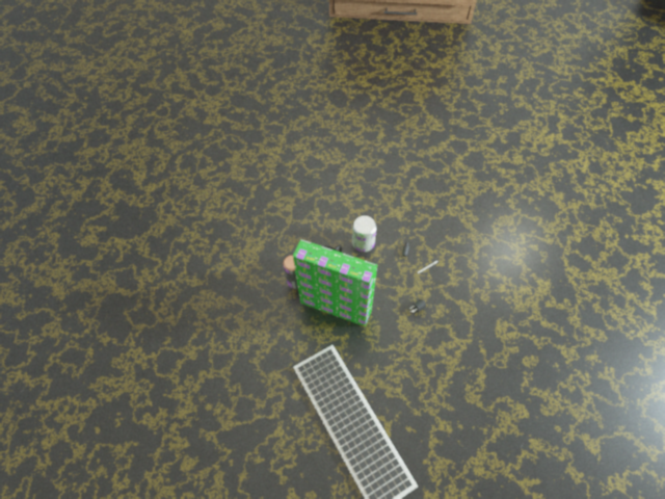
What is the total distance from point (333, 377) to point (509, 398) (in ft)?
1.629

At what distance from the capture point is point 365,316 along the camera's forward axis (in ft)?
4.543

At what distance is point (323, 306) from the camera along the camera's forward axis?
1441 millimetres

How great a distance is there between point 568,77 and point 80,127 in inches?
78.99

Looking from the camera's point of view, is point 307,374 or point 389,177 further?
point 389,177

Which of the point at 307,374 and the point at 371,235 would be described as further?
the point at 371,235

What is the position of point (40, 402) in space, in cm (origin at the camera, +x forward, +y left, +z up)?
(135.0, 82.8, -43.4)

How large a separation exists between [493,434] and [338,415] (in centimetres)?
42.0

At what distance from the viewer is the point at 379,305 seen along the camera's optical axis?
4.869ft

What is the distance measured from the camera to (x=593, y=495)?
1.207 m

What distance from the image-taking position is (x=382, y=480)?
1218 mm

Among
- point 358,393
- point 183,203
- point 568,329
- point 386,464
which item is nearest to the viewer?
point 386,464

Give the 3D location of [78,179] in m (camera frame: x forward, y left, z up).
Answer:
(1.763, 0.939, 0.259)

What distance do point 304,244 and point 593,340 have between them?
90.6 centimetres

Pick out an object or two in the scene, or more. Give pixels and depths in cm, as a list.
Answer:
- can [364, 233]: 148.9 cm
- keyboard [354, 427]: 128.7 cm
- box [335, 282]: 127.0 cm

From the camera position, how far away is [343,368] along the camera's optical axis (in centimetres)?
137.0

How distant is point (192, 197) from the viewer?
171.2 cm

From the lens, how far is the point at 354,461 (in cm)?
124.3
